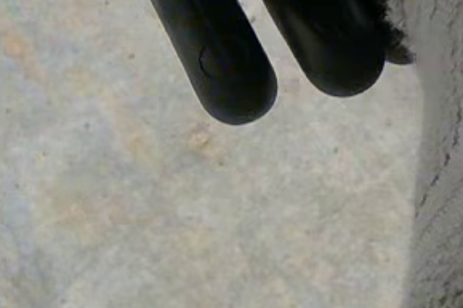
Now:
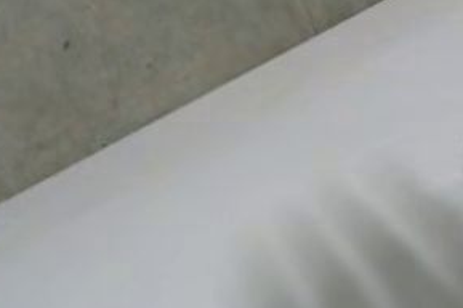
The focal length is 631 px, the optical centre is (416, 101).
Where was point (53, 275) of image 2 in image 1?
out of view
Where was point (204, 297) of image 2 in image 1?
out of view
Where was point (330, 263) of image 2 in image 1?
out of view
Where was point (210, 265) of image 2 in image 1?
out of view
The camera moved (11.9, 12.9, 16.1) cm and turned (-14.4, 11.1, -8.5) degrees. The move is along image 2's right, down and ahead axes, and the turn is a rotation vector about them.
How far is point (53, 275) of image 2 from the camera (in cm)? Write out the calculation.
In image 1: out of view, so can't triangulate
Depth by eye ≈ 43.2 cm
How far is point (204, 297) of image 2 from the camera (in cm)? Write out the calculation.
In image 1: out of view, so can't triangulate
Depth by eye ≈ 33.8 cm
